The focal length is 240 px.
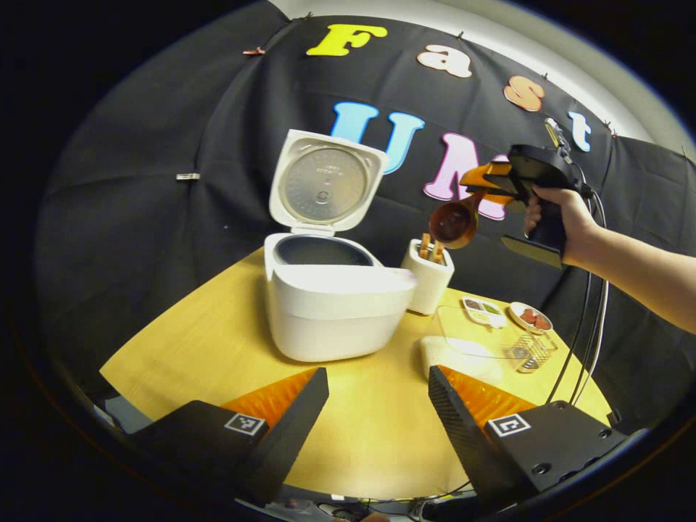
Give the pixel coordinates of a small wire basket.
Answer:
(533, 351)

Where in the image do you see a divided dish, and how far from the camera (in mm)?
(483,311), 638 mm

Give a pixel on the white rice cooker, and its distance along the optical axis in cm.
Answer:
(337, 311), 30.5 cm

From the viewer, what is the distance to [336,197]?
1.727 feet

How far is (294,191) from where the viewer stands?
19.05 inches

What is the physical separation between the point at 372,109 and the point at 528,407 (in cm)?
94.1

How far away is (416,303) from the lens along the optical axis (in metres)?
0.59

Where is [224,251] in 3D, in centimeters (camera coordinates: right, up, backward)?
(-53.1, 5.0, -89.4)

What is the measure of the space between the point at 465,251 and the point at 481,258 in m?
0.08

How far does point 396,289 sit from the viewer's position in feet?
1.07

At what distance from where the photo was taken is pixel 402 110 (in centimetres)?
66.5

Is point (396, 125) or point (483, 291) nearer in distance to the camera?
point (396, 125)

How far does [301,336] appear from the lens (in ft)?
1.04

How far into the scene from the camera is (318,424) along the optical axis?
0.801 feet

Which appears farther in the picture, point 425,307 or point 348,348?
point 425,307

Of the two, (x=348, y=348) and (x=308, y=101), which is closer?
(x=348, y=348)

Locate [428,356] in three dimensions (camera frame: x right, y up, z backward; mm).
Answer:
(151, -209, -392)

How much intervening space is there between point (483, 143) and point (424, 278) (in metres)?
0.65

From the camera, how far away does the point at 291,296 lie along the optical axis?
0.28 m

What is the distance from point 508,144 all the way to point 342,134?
2.108 ft

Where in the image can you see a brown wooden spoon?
(454,222)

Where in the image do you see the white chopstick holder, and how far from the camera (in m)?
[428,277], 0.552 m

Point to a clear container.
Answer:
(483, 341)
